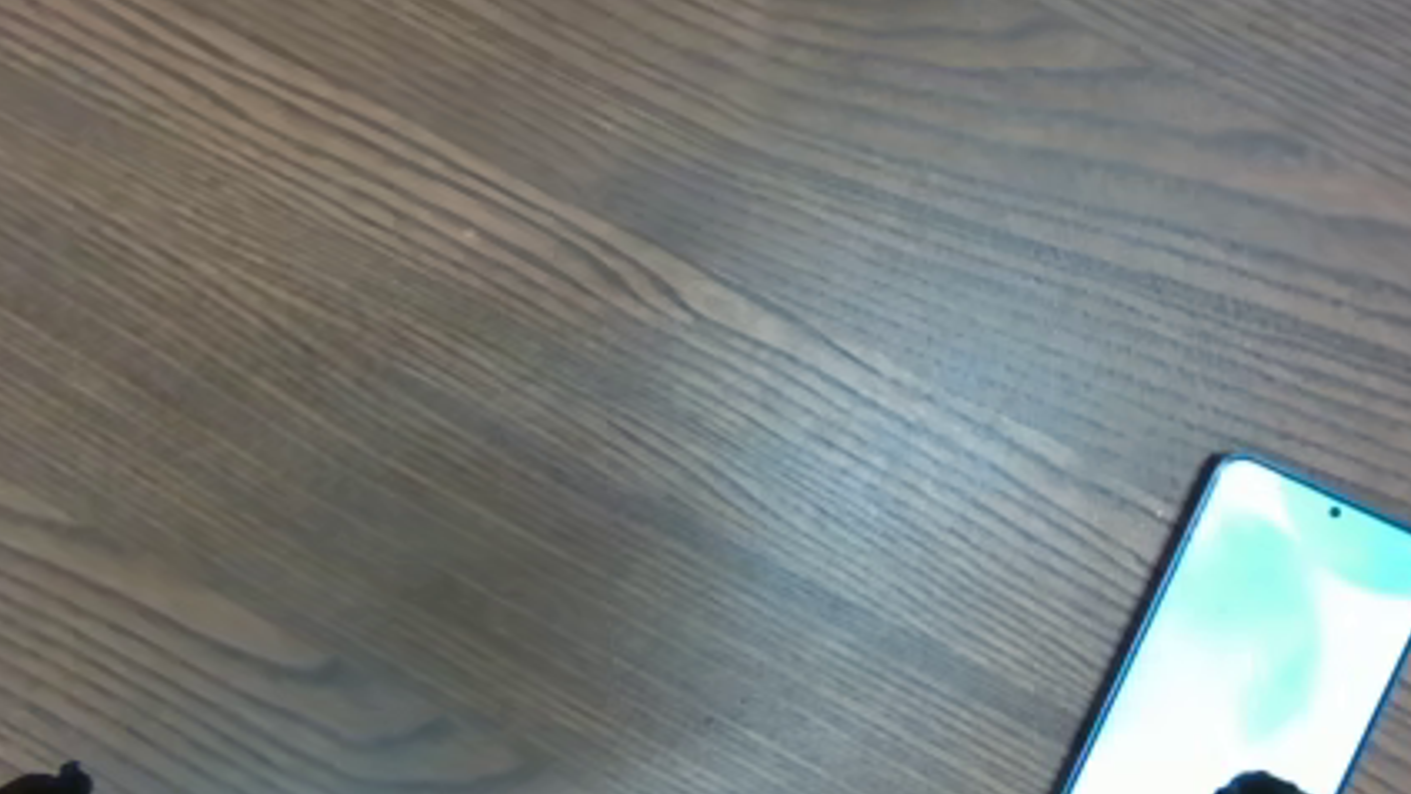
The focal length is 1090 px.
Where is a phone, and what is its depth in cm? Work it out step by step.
Position in the image: (1292, 602)
Opposite edges: (1120, 678), (1344, 783)
Apparent size = sqrt((1344 - 1120)^2 + (783 - 678)^2) = 247 px
Real size ≈ 7.4 cm
Depth = focal length * real size / apparent size = 1090 * 7.4 / 247 = 32.7 cm
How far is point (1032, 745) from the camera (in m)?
0.336
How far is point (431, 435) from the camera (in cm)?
34.3
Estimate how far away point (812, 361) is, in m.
0.339
